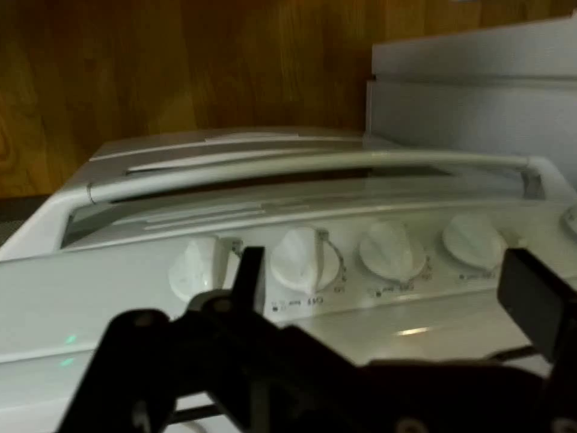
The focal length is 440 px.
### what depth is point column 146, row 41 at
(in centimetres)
~102.5 cm

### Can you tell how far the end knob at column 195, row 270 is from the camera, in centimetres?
~28.9 cm

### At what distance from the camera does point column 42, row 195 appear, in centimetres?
~107.9 cm

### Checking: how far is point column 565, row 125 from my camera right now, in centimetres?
~55.2 cm

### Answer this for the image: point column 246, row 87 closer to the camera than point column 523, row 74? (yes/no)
no

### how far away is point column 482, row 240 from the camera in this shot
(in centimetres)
~34.2 cm

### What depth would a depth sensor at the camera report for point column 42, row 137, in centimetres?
~103.9 cm

